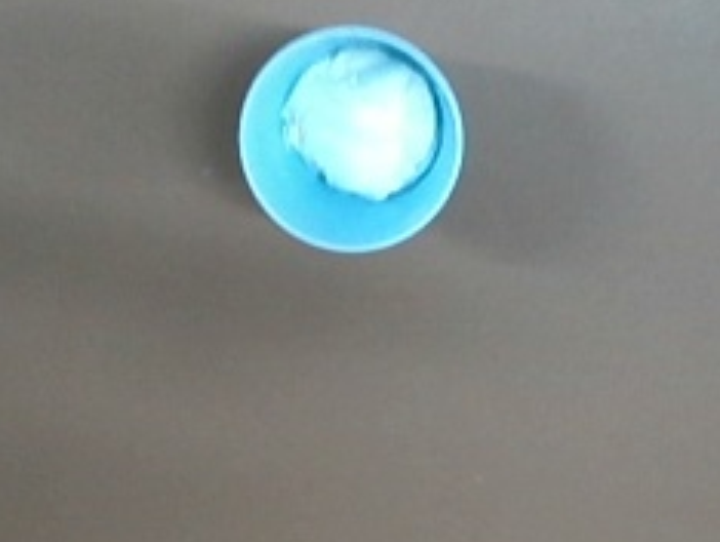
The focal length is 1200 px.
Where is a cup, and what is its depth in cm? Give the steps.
Location: (333, 220)
Edges: (241, 138), (463, 138)
Size in pixels = 463 − 241 = 222 px
True size ≈ 8.3 cm
Distance from the camera = focal length × true size / size in pixels = 1200 × 8.3 / 222 = 44.9 cm
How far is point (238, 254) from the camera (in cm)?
50.5
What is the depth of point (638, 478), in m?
0.524
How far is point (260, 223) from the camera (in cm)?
50.1
